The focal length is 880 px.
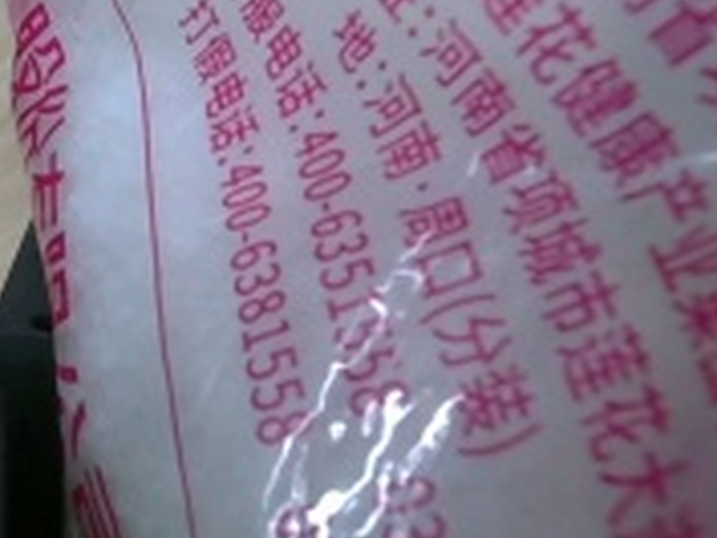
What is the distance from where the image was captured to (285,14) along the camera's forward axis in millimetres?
76

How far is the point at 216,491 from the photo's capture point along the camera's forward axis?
0.068 meters

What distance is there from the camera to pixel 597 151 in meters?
0.062

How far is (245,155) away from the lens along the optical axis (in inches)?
2.98

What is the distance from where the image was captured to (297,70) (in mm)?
75

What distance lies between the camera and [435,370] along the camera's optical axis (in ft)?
0.207

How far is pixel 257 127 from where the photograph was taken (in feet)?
0.249

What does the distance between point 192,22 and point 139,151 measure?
0.013 meters

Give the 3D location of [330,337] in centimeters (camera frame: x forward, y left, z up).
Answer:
(6.7, 0.2, -0.5)

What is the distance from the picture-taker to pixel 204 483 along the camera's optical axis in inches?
2.69

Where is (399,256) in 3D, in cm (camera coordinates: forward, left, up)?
(6.7, -0.3, 0.1)

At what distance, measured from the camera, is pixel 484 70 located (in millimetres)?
67

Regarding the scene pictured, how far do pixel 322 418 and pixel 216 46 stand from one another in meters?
0.036

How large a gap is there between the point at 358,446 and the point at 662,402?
20 mm

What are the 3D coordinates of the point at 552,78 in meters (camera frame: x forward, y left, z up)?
(0.064, -0.013, 0.013)

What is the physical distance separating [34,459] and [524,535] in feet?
0.153
